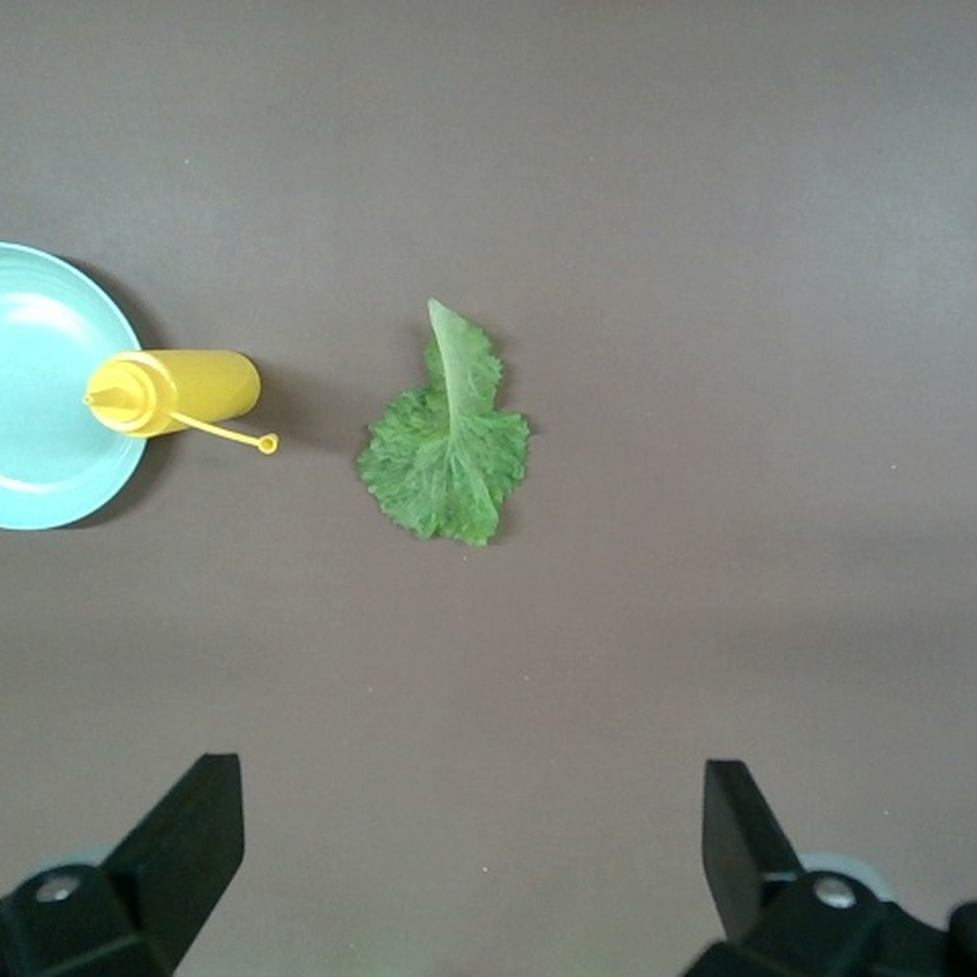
the leaf near [442, 458] forward offset from fingertips along the tool axis: 40.5 cm.
the leaf near [442, 458] left-right relation to gripper: Left.
